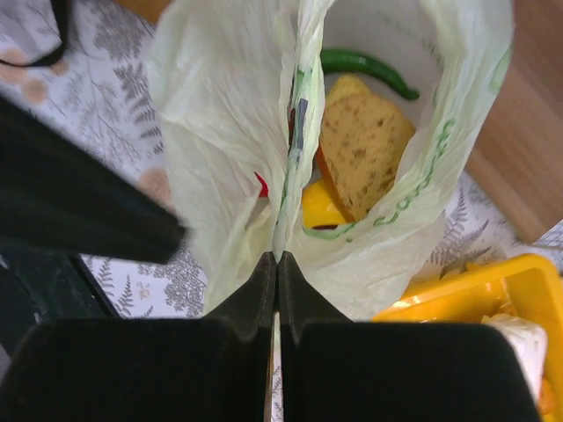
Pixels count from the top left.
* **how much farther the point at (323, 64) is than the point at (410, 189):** 8.8 centimetres.
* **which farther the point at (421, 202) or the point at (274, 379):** The point at (421, 202).
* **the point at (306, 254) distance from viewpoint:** 22.8 centimetres.
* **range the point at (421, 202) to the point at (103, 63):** 36.3 centimetres.
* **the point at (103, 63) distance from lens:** 37.6 centimetres.
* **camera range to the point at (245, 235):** 27.6 centimetres.
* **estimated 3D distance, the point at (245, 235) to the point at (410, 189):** 12.8 centimetres.
